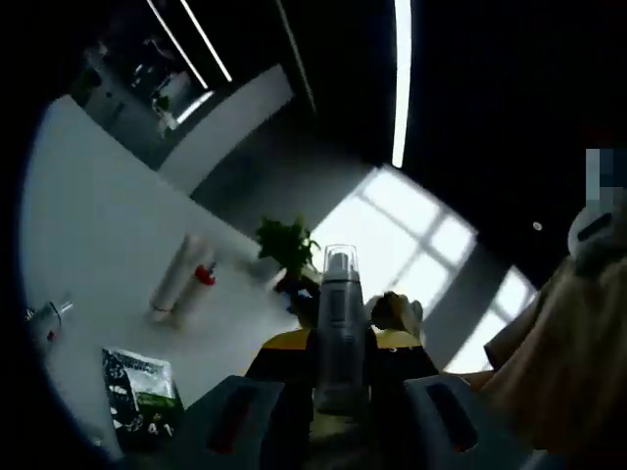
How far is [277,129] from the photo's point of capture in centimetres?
320.3

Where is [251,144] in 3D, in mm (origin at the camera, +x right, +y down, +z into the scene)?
(-1478, -1710, 3186)

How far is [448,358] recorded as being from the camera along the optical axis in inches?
73.69

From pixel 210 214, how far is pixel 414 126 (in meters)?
2.48

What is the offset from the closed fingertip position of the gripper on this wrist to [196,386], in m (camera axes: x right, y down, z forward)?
(-0.211, 0.173, 0.082)

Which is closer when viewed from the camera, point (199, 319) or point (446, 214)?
point (199, 319)

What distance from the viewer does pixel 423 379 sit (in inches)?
2.21

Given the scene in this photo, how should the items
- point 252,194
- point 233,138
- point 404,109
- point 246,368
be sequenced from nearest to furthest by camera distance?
point 246,368
point 404,109
point 233,138
point 252,194

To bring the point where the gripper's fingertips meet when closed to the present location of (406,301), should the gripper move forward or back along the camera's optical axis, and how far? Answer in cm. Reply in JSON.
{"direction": "forward", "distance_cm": 13.7}

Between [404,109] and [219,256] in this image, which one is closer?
[219,256]

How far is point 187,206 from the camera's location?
866 mm

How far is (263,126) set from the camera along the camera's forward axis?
10.824 feet

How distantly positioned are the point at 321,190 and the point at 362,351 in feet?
8.98

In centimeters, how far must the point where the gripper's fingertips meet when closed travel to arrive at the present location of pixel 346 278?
3.0

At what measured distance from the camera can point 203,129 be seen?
1.92m

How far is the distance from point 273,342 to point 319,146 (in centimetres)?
322.9

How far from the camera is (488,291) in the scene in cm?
199.9

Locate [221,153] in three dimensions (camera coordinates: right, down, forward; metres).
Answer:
(-1.566, -1.218, 2.391)

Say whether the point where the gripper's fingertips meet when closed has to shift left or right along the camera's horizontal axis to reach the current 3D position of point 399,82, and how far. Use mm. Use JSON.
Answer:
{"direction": "right", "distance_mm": 582}

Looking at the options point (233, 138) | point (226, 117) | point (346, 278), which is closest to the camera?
point (346, 278)

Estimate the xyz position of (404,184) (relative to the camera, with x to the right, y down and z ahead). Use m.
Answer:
(0.931, -0.757, 2.614)

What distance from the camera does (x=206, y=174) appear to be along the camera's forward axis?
2423mm

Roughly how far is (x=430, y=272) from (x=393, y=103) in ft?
7.07

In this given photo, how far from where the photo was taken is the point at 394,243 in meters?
2.42

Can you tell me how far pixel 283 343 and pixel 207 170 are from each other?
121.16 inches

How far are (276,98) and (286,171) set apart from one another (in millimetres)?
1138

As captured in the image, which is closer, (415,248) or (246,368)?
(246,368)
